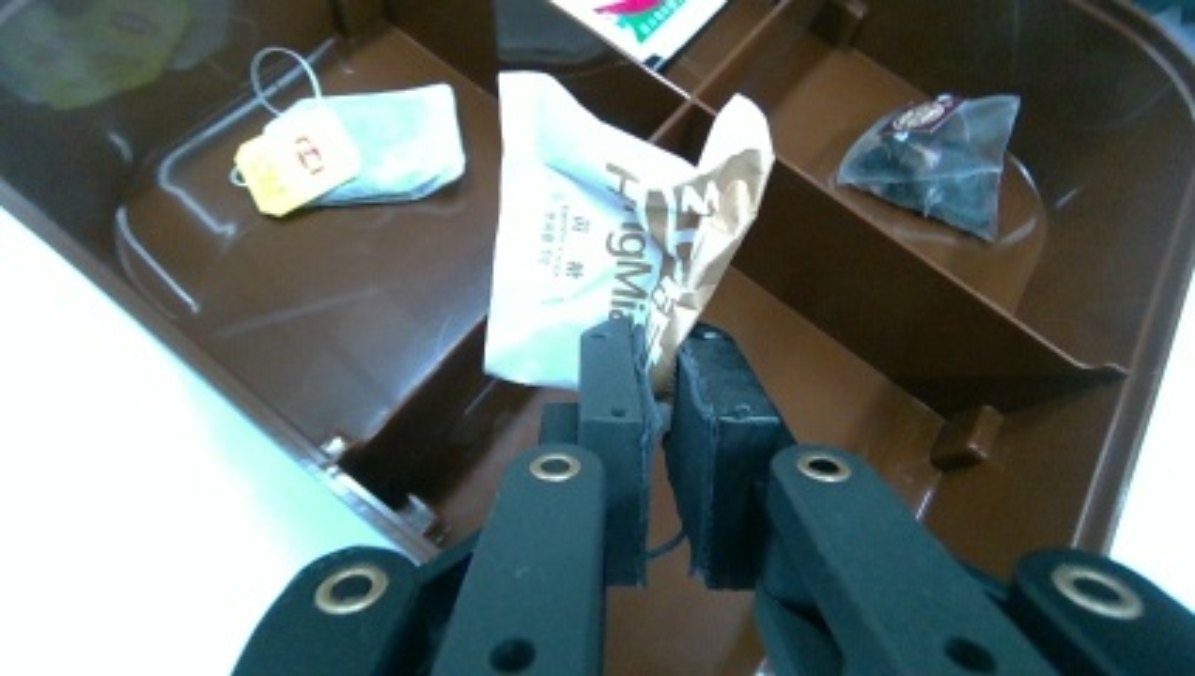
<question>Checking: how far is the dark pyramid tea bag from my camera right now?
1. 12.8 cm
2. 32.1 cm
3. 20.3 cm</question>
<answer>3.</answer>
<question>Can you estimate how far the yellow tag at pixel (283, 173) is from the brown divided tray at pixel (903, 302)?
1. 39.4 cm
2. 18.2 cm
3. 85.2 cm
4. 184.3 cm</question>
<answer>2.</answer>
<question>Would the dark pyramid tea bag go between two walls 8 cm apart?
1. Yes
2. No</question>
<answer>1.</answer>
